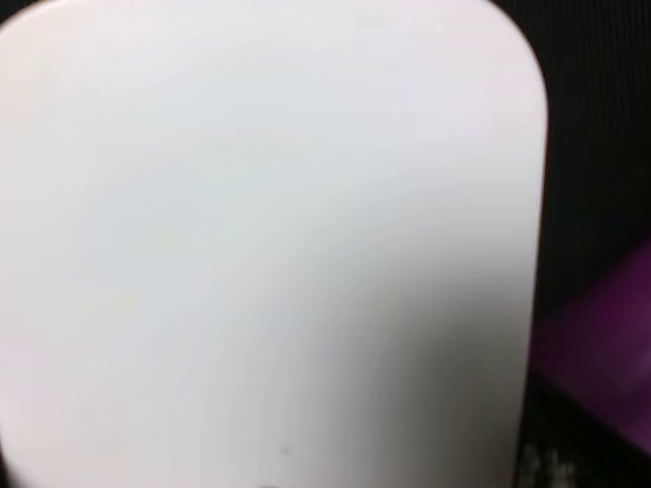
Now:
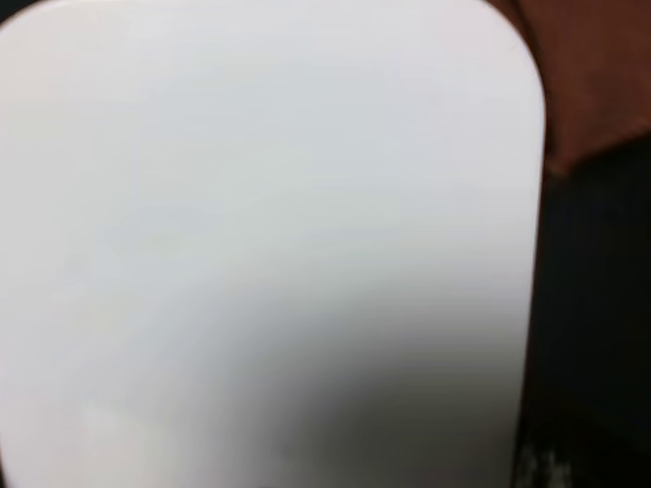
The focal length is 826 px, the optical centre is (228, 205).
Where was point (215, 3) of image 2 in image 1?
moved
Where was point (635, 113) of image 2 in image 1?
out of view
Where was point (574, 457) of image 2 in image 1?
on the gripper
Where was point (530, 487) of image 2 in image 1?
on the gripper
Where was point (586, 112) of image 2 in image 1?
out of view
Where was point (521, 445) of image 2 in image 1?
on the gripper
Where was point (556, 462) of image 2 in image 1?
on the gripper
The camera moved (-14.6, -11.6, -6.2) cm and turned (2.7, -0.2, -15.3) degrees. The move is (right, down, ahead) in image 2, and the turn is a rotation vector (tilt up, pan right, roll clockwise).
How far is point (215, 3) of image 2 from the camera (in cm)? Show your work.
Same point in image 1: it moved, so can't triangulate
Estimated depth ≈ 8.0 cm
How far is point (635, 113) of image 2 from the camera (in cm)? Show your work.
Same point in image 1: out of view, so can't triangulate
Estimated depth ≈ 23.0 cm
